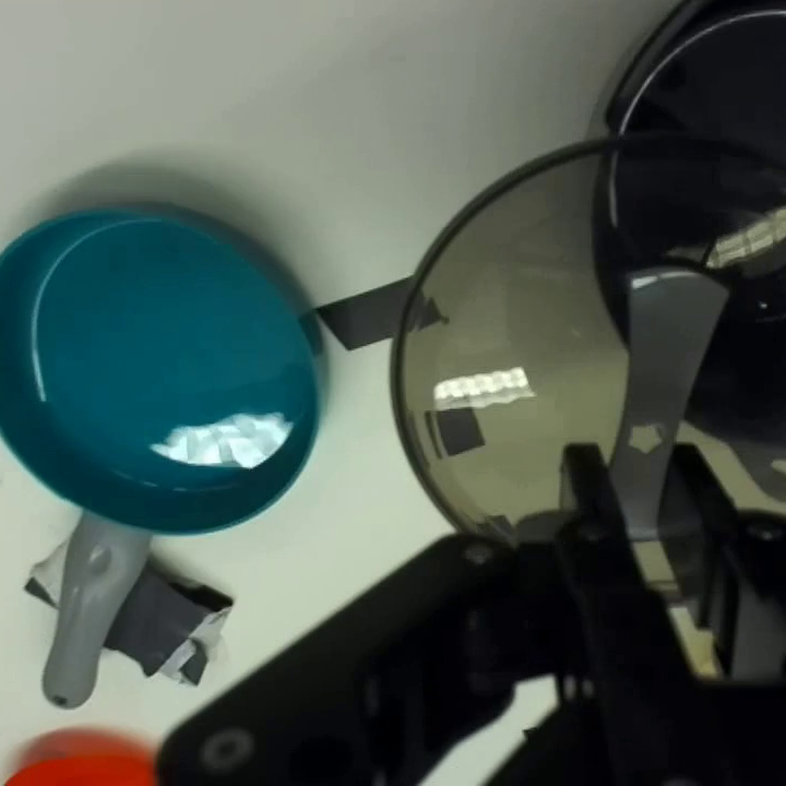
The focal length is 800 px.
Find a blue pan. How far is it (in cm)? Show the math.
Position in the image: (143, 353)
Edge pixels: (30, 469), (318, 405)
Span in the image = √((318 - 30)² + (469 - 405)²) = 295 px
Actual span ≈ 10.3 cm
Depth = focal length · actual span / span in the image = 800 · 10.3 / 295 = 27.9 cm
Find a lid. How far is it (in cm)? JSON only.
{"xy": [647, 225], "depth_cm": 17.0}
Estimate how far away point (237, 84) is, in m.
0.245
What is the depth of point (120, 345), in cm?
27.9
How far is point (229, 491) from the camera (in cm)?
29.4
